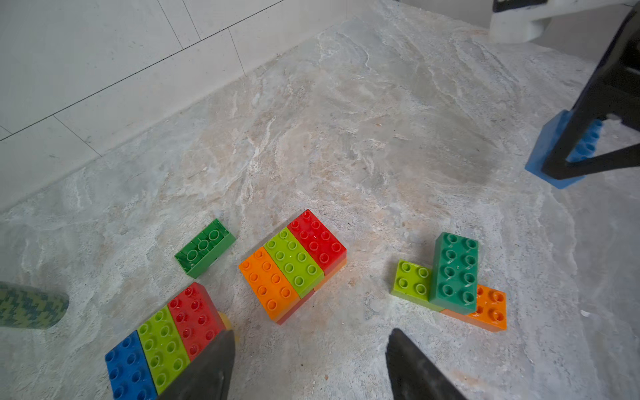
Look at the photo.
Query: Suppose the blue lego brick near (130, 374) is centered in the frame; which way should the camera turn to center the green brick near (296, 264) instead, right or left?
Result: right
Query: From the viewpoint of someone looking back toward the camera, is the blue lego brick near (130, 374) left of the green brick near (296, 264)?
Result: no
